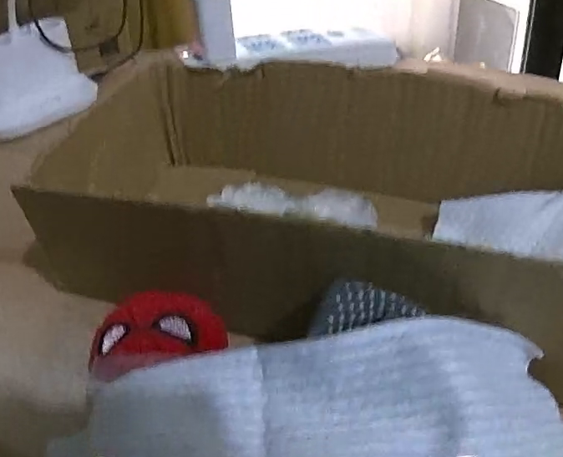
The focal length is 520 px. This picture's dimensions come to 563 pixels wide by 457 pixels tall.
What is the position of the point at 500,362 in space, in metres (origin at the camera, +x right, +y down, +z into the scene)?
(0.063, 0.036, 0.135)

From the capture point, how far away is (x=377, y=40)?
440mm

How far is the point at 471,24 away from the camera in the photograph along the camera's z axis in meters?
2.299

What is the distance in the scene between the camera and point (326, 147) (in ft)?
0.886

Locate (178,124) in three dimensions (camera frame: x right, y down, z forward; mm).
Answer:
(-59, -61, 291)

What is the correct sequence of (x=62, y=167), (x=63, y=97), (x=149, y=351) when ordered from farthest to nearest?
(x=63, y=97), (x=62, y=167), (x=149, y=351)

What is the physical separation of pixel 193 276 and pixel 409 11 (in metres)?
2.554

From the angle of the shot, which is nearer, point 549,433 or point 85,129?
point 549,433

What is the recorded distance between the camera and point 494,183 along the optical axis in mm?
245

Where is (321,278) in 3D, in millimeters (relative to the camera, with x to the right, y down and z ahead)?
(12, 15, 159)

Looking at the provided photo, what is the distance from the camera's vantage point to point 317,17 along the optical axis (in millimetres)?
2326

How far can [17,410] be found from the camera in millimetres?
179

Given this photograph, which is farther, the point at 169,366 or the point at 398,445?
the point at 169,366

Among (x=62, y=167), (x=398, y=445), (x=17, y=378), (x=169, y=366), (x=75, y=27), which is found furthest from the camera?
(x=75, y=27)

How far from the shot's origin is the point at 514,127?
22.8 cm

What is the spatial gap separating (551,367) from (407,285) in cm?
5.9

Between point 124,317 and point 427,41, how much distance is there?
2.659 m

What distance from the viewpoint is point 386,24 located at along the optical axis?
2409 millimetres

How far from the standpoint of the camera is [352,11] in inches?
92.18

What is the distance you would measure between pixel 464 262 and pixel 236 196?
4.22 inches

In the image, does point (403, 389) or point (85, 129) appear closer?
point (403, 389)

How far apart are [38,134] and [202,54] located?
148mm

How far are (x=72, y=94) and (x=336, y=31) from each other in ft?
0.805
